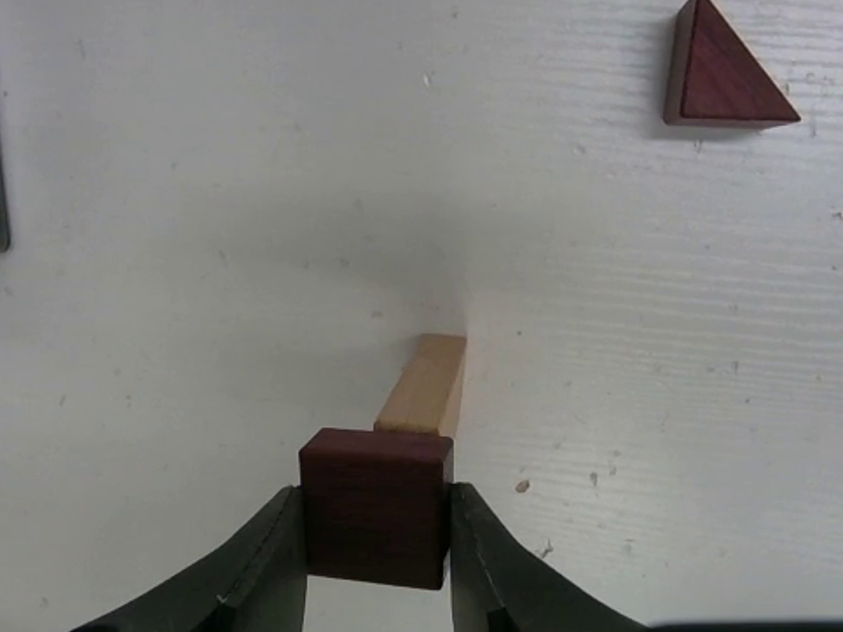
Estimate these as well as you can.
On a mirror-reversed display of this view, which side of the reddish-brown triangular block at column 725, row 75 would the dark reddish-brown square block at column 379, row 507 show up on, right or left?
right
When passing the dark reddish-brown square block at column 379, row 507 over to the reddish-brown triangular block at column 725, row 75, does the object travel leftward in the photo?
no
